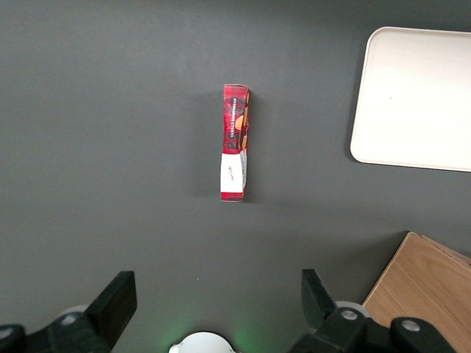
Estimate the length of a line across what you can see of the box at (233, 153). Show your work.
Actual span: about 21.3 cm
Opposite edges: (232, 200), (236, 85)
Span in the image = sqrt((236 - 232)^2 + (200 - 85)^2) = 115 px
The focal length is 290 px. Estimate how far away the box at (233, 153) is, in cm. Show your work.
Depth = focal length * actual span / span in the image = 290 * 21.3 / 115 = 53.7 cm
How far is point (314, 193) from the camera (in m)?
0.630
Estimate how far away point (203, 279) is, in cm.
69.0
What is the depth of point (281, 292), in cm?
68.8
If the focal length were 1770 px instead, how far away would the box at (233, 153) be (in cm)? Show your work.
Depth = focal length * actual span / span in the image = 1770 * 21.3 / 115 = 327.8 cm
